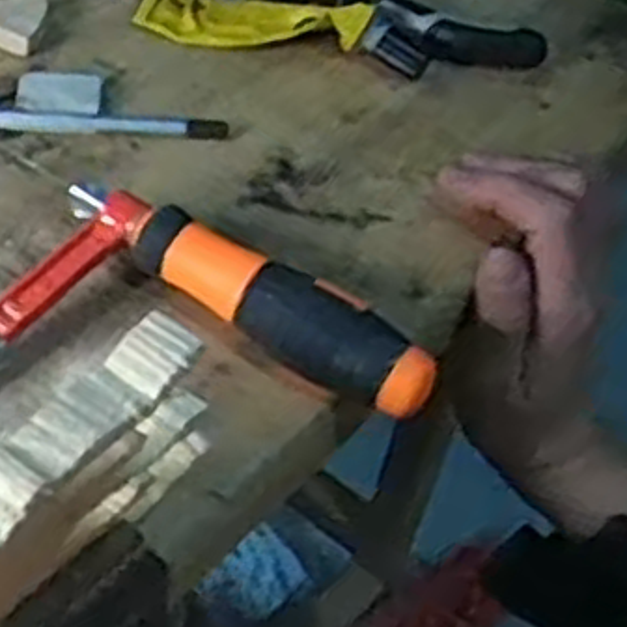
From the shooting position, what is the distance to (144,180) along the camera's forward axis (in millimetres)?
456

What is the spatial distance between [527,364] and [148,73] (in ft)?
0.638

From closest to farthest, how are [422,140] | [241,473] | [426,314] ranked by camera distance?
[241,473]
[426,314]
[422,140]

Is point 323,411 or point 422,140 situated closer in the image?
point 323,411

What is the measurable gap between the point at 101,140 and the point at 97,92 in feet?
0.084

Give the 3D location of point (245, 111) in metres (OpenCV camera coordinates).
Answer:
(-0.028, -0.082, 0.489)

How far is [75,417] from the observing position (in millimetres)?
213

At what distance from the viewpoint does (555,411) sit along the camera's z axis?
1.549 feet

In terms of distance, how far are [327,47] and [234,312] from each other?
16.8 centimetres

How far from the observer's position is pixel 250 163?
471 millimetres

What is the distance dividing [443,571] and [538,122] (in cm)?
48.5

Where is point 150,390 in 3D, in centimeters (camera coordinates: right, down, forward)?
(-3.0, 1.4, 21.9)

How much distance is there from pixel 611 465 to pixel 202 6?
0.259m

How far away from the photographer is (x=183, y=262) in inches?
15.76

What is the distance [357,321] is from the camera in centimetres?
38.5

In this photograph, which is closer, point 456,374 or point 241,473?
point 241,473

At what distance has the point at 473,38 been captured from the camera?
53.2 centimetres

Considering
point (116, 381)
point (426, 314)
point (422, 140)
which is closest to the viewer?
point (116, 381)

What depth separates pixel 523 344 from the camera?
1.495 ft

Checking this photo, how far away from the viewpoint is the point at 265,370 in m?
0.397

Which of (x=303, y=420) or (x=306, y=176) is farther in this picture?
(x=306, y=176)

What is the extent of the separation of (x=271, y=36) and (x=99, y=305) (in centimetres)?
17.4

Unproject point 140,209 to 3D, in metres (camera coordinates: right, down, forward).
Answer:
(-0.058, -0.035, 0.407)
